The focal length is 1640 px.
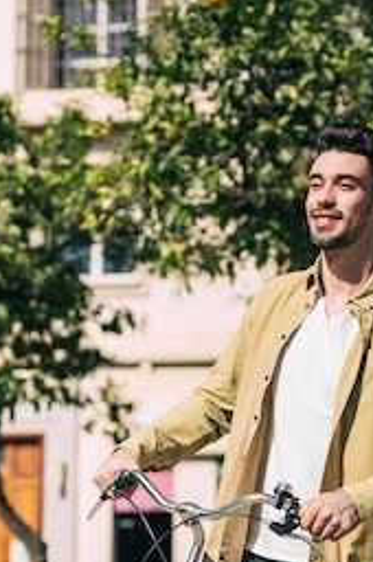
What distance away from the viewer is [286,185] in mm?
10003

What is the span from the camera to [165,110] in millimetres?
9898

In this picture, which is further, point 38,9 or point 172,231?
point 38,9

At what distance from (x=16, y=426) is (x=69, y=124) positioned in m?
9.65

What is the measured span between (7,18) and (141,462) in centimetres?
1998

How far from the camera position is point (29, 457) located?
2222 cm

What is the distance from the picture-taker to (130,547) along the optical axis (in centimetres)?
2165

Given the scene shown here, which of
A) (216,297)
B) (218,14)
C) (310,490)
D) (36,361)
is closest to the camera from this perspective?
(310,490)

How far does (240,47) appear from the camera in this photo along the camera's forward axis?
9.75 metres

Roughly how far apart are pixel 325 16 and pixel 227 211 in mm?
1319

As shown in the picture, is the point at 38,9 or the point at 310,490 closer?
the point at 310,490

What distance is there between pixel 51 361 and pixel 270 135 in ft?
11.7

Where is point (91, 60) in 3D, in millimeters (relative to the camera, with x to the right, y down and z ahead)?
(-1355, -3117, 23397)

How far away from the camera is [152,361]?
21.8m

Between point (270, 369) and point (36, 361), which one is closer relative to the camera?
point (270, 369)

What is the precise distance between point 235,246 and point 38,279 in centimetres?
244

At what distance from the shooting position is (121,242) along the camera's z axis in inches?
519

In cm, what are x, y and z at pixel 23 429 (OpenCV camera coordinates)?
(-223, 202, 2217)

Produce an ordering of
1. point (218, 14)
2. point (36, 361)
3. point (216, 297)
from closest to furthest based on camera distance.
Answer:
point (218, 14)
point (36, 361)
point (216, 297)

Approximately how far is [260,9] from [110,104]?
11.2 meters

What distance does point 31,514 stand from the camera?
22.1 m

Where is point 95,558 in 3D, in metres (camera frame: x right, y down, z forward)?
(-1.21, 3.69, 21.58)

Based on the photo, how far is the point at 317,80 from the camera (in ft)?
31.7
